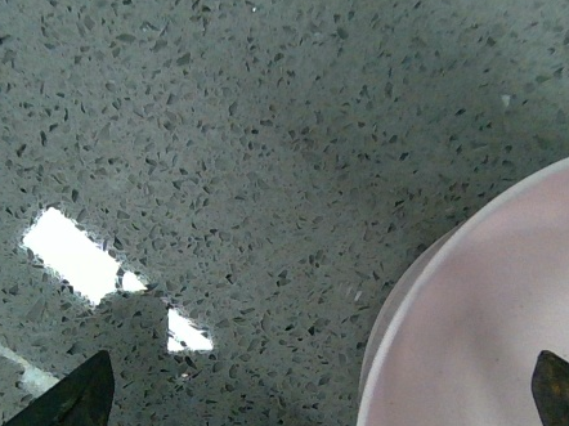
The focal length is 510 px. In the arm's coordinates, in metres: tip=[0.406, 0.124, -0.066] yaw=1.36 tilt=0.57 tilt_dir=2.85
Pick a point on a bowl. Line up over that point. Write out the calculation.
Bowl: at (567, 268)
Going straight down, the gripper lands at: (294, 341)
Error right in the picture ~ 0.070 m
Error up in the picture ~ 0.020 m
Picture right, in the arm's axes = (cos(yaw), sin(yaw)) = (cos(1.36), sin(1.36)) = (0.209, 0.978)
Picture up, in the arm's axes = (-sin(yaw), cos(yaw)) = (-0.978, 0.209)
Move = error right * picture right + error up * picture up = 0.070 * (0.209, 0.978) + 0.020 * (-0.978, 0.209) = (-0.005, 0.073) m
New position = tip + move = (0.406, 0.124) + (-0.005, 0.073) = (0.401, 0.197) m
Distance to move = sqrt((-0.005)**2 + 0.073**2) = 0.073 m
Lined up to begin with (within 0.02 m)? 0.073 >= 0.02, so no
